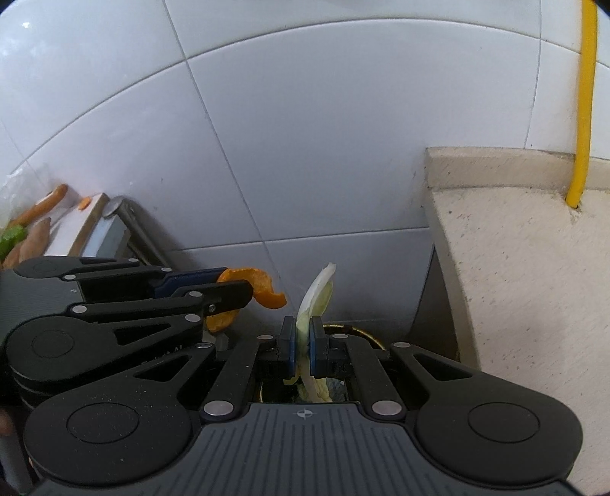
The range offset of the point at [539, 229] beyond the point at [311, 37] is 3.3 centimetres.
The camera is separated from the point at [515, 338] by 15.7 centimetres.
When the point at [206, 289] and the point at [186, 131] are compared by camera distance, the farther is the point at [186, 131].
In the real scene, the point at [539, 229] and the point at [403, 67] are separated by 19.5 centimetres, point to point.
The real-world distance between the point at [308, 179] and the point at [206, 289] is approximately 17.8 centimetres.
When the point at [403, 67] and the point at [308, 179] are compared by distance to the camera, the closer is the point at [403, 67].
